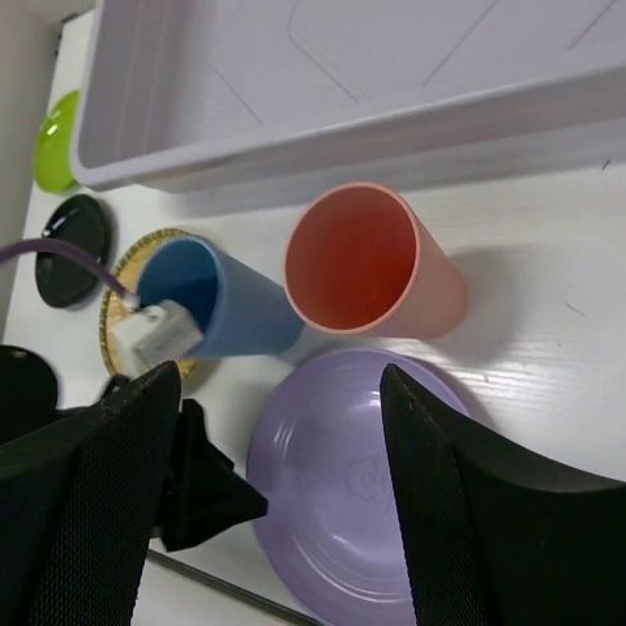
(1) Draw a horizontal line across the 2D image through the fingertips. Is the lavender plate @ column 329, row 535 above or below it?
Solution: In the 2D image, the lavender plate @ column 329, row 535 is below the fingertips.
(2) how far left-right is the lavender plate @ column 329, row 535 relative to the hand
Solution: Roughly 3.0 cm to the right for the lavender plate @ column 329, row 535.
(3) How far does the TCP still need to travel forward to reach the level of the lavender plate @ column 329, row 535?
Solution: 4.0 cm from the fingertips.
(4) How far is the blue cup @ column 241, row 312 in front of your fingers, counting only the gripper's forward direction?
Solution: Something like 15.5 cm.
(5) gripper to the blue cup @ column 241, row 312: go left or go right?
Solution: It's left for the blue cup @ column 241, row 312.
